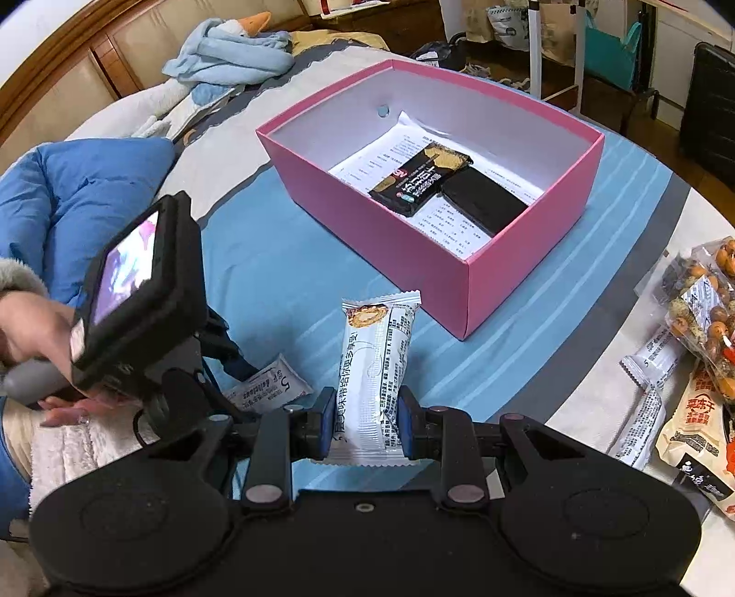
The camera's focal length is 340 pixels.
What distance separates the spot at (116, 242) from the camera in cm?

About 16.4 centimetres from the camera.

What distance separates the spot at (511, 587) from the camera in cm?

About 3.3 centimetres from the camera.

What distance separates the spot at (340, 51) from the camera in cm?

About 72.5 centimetres from the camera.

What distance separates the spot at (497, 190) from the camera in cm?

About 32.8 centimetres from the camera.

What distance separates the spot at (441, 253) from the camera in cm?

About 20.1 centimetres from the camera.

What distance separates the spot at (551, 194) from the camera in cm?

About 20.0 centimetres from the camera.

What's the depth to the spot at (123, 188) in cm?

Its depth is about 51.8 centimetres.

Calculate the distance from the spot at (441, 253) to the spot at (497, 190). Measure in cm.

Somewhere around 18.6 centimetres.

